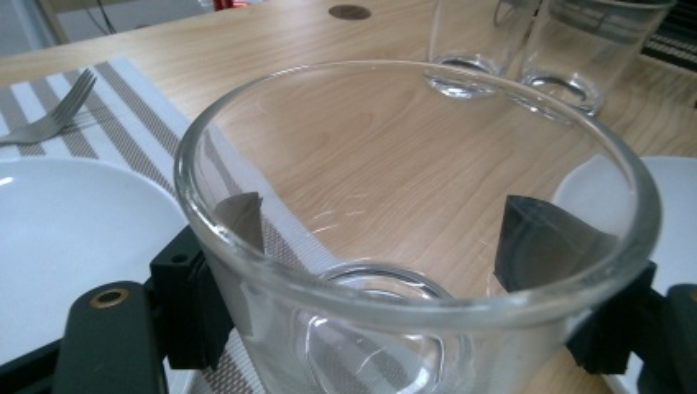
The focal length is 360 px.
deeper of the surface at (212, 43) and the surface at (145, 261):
the surface at (212, 43)
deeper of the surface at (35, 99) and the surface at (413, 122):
the surface at (35, 99)
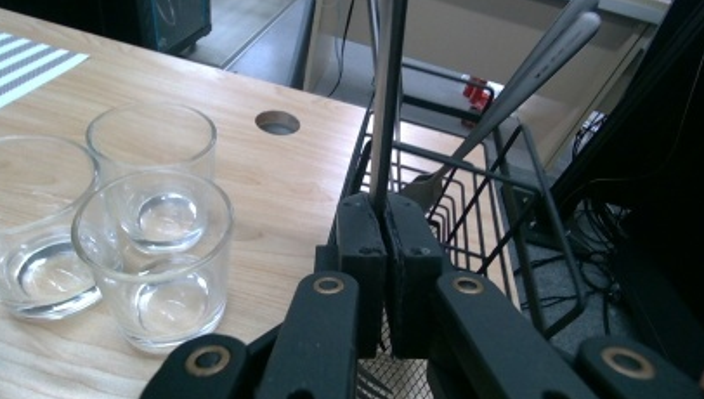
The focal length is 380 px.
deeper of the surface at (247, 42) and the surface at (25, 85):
the surface at (247, 42)
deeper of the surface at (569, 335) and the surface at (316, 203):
the surface at (569, 335)
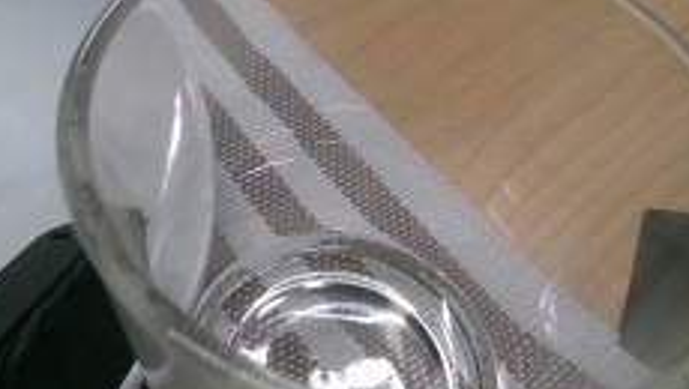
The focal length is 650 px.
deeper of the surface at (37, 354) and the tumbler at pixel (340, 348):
the tumbler at pixel (340, 348)
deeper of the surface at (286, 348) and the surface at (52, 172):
the surface at (52, 172)
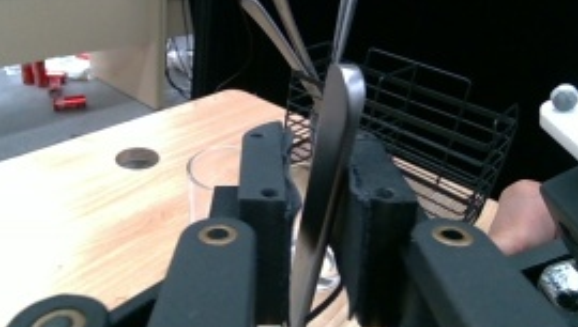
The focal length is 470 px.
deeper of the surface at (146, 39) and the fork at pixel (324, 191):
the surface at (146, 39)
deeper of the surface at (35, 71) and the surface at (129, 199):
the surface at (35, 71)
